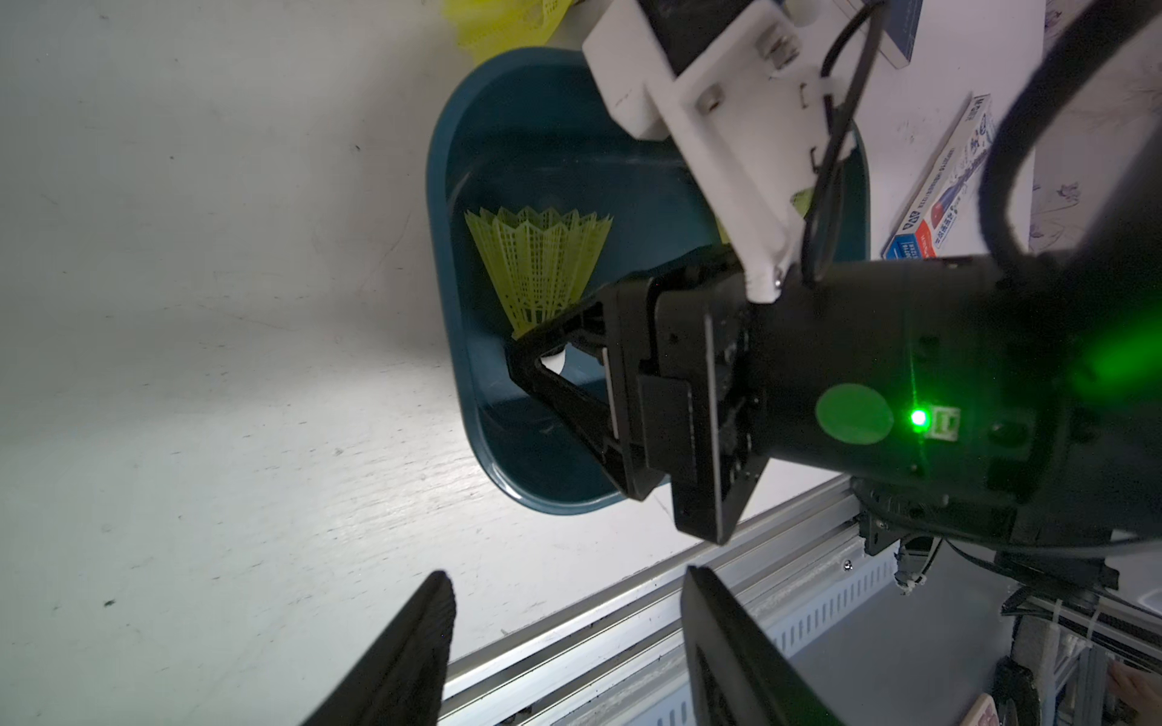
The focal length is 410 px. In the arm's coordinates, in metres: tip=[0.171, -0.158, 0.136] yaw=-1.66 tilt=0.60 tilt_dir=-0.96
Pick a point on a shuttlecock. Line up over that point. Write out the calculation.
Shuttlecock: at (538, 248)
Where the gripper would land: (500, 493)
Error right in the picture ≈ 0.026 m
Error up in the picture ≈ 0.086 m
Picture right, in the arm's axes = (cos(yaw), sin(yaw)) = (cos(-1.66), sin(-1.66)) = (-0.089, -0.996)
Picture up, in the arm's axes = (-sin(yaw), cos(yaw)) = (0.996, -0.089)
Move = error right × picture right + error up × picture up = 0.026 × (-0.089, -0.996) + 0.086 × (0.996, -0.089) = (0.083, -0.034) m
New position = tip + move = (0.171, -0.158) + (0.083, -0.034) = (0.254, -0.192) m
Length of the move = √(0.083² + (-0.034)²) = 0.090 m
Lined up already (within 0.02 m)? 0.090 ≥ 0.02, so no
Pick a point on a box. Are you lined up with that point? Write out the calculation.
Box: at (929, 218)
Where the gripper would land: (500, 493)
Error right in the picture ≈ 0.406 m
Error up in the picture ≈ 0.136 m
Picture right, in the arm's axes = (cos(yaw), sin(yaw)) = (cos(-1.66), sin(-1.66)) = (-0.089, -0.996)
Picture up, in the arm's axes = (-sin(yaw), cos(yaw)) = (0.996, -0.089)
Move = error right × picture right + error up × picture up = 0.406 × (-0.089, -0.996) + 0.136 × (0.996, -0.089) = (0.099, -0.416) m
New position = tip + move = (0.171, -0.158) + (0.099, -0.416) = (0.270, -0.574) m
Length of the move = √(0.099² + (-0.416)²) = 0.428 m
Lined up (within 0.02 m)? 0.428 ≥ 0.02, so no
